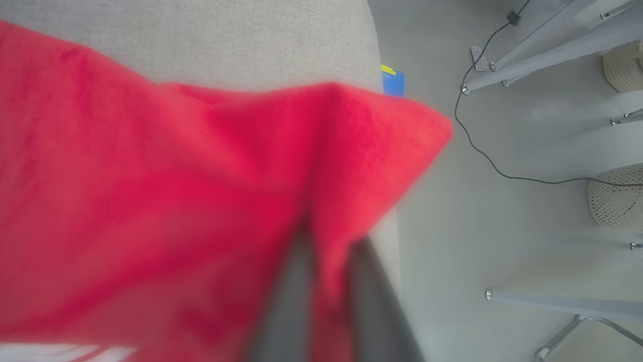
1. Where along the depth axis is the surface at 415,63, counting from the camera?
approx. 38.4 inches
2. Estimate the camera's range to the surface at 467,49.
approx. 45.1 inches
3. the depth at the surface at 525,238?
approx. 39.4 inches
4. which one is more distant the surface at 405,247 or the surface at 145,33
the surface at 405,247
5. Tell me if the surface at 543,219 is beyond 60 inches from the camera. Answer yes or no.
no
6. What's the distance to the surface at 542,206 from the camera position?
approx. 43.3 inches
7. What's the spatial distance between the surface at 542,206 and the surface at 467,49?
approx. 31.9 inches
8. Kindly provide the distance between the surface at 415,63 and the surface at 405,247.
approx. 28.1 inches
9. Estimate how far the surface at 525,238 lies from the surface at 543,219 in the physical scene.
approx. 6.8 inches
